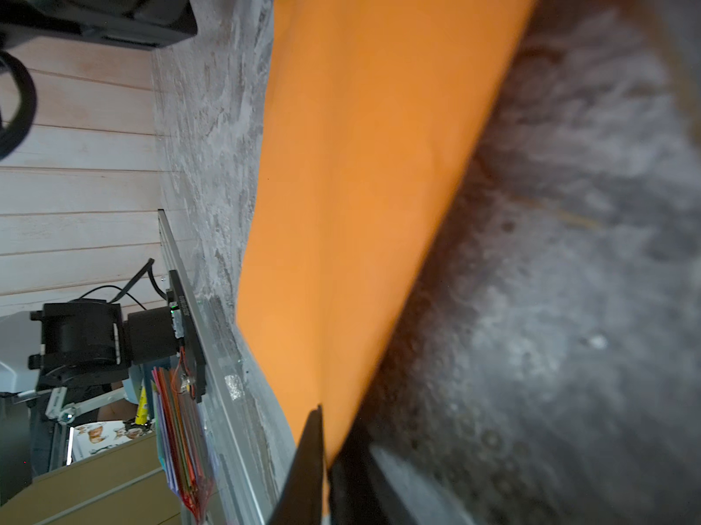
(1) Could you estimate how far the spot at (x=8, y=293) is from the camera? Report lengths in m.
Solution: 0.490m or so.
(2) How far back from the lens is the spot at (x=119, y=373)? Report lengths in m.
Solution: It's roughly 0.304m from the lens.
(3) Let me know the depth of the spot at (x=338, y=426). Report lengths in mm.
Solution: Roughly 85mm.
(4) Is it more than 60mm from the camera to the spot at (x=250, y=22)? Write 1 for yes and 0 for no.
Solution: 1
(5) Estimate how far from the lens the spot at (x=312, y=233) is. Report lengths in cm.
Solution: The depth is 9.2cm.
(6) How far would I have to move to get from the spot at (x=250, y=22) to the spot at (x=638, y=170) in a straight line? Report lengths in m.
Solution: Estimated: 0.134m.
